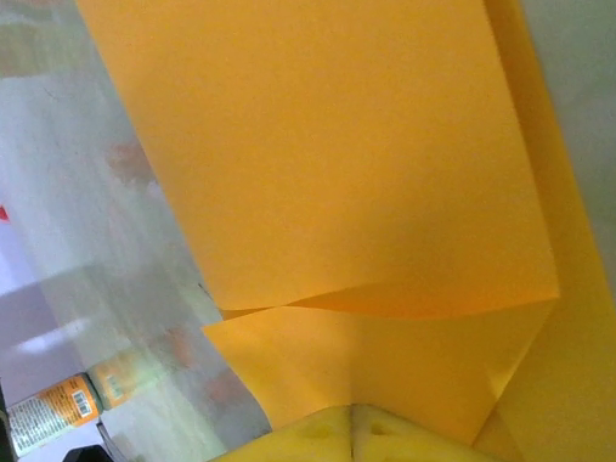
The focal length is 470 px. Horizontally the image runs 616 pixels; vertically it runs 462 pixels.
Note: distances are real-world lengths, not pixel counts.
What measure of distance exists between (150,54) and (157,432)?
25.9cm

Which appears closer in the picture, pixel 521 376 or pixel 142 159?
pixel 521 376

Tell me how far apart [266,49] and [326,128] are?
17 mm

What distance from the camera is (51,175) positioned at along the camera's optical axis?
26.3 centimetres

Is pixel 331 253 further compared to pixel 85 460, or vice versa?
pixel 85 460

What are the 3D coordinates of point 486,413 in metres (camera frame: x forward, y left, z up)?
(0.065, -0.025, -0.026)

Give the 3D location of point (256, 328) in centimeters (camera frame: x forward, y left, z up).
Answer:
(11.0, 1.2, -2.3)

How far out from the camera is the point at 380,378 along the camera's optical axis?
81 mm

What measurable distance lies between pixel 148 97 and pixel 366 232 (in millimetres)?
70

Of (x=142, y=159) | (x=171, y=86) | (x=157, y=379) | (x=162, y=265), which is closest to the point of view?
(x=171, y=86)

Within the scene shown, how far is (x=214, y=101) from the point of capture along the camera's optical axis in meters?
0.093

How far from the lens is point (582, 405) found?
0.053m

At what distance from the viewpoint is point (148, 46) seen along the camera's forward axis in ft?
0.344

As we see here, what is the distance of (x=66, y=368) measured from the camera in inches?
26.63

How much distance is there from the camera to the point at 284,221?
0.089 metres

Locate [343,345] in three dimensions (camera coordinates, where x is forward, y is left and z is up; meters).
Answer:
(0.087, -0.007, -0.021)

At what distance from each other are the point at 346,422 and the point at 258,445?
0.016 metres

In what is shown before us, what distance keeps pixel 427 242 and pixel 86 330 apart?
38.0cm

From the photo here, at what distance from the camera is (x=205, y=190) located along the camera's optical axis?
0.358 feet

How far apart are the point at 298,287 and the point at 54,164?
202 mm

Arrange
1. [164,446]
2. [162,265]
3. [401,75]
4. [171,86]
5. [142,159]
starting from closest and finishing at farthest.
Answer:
[401,75] → [171,86] → [142,159] → [162,265] → [164,446]

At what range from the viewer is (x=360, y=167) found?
0.224 feet
